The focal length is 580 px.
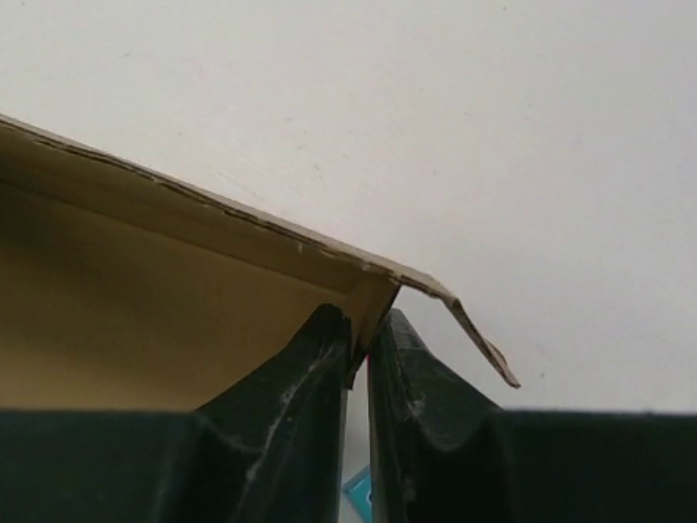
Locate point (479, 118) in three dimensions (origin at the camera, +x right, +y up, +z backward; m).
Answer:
(0.071, 0.077, -0.308)

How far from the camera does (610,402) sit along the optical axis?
26.9 centimetres

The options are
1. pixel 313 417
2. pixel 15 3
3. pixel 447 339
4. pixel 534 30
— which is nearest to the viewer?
pixel 313 417

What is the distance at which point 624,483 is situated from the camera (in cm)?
3.1

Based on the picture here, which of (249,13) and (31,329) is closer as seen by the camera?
(31,329)

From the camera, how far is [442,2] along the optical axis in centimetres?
32.9

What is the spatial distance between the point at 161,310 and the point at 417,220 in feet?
0.413

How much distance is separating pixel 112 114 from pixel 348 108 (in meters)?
0.115

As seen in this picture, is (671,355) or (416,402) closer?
(416,402)

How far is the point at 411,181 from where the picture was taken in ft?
0.951

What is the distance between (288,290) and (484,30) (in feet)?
0.635

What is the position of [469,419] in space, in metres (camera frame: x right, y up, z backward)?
(0.016, -0.021, -0.075)

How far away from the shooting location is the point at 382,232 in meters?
0.279

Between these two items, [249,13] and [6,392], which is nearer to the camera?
[6,392]

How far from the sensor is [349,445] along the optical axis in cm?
24.6

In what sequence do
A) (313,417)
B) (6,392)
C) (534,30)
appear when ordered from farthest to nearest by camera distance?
(534,30), (6,392), (313,417)

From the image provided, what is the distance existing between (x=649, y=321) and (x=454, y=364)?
0.347 ft

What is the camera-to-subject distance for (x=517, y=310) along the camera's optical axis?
27.7 cm

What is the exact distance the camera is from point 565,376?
27.0cm

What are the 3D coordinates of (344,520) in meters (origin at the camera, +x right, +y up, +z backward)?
(-0.002, -0.106, -0.237)

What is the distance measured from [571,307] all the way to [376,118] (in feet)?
0.448

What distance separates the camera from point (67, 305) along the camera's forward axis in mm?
240

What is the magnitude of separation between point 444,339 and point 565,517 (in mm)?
241
